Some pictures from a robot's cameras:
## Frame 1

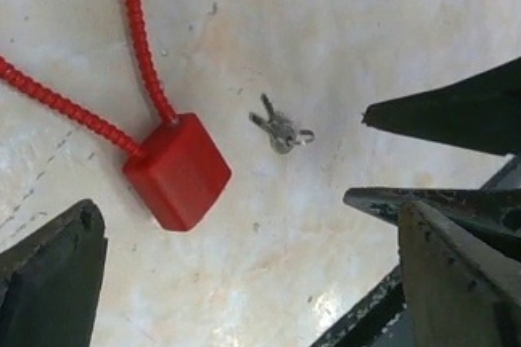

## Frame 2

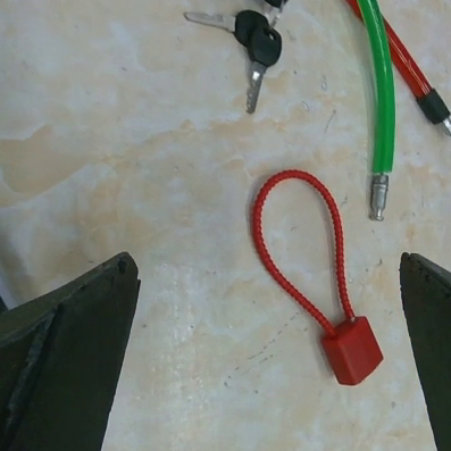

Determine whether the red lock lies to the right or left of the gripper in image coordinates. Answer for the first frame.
left

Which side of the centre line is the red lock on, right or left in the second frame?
right

